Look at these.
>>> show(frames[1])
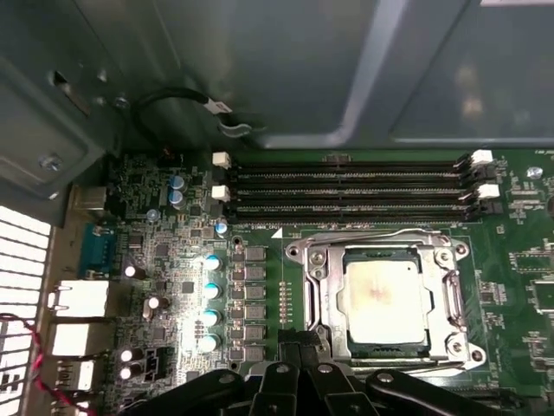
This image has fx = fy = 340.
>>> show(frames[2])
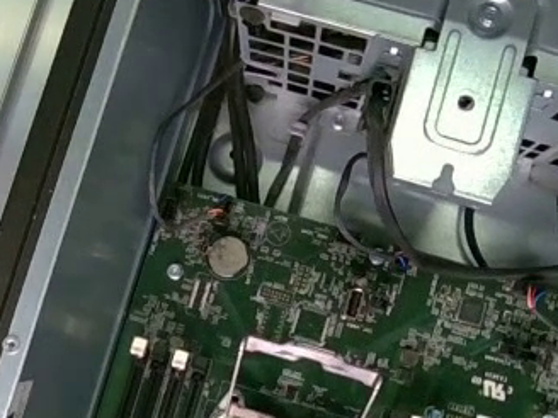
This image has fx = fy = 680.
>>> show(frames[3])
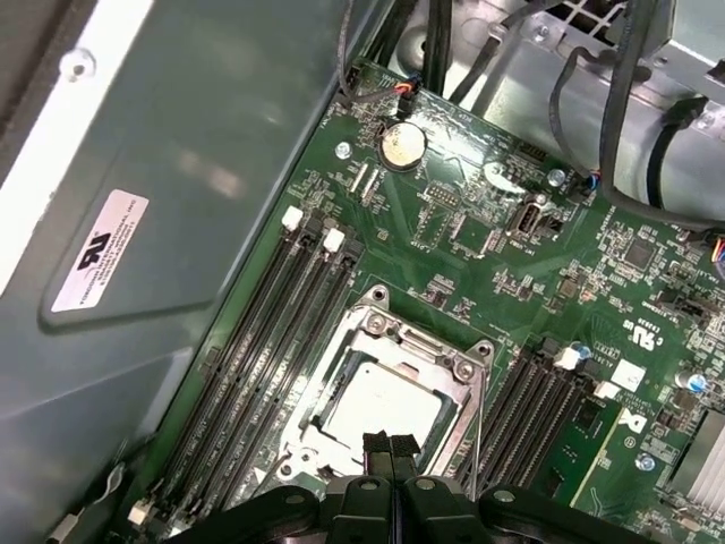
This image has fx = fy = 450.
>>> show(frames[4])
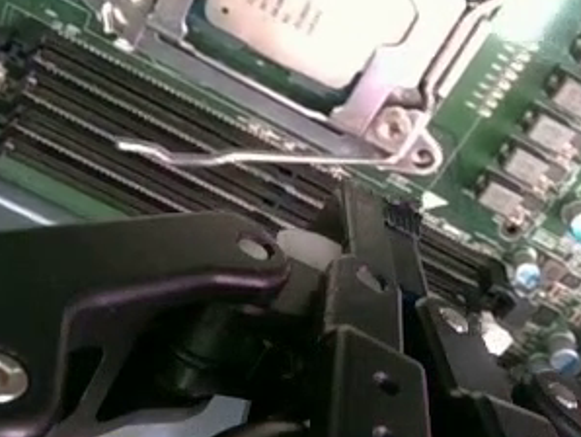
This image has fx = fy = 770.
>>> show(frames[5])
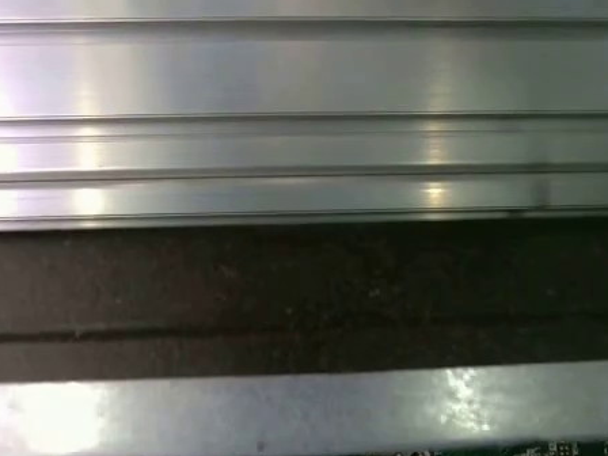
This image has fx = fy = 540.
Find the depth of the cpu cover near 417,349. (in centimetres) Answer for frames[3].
20.5

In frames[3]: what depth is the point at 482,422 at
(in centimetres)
21.0

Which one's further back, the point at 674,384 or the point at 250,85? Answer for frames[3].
point at 674,384

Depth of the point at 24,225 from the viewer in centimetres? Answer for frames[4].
21.2

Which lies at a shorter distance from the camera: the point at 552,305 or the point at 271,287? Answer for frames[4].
point at 271,287

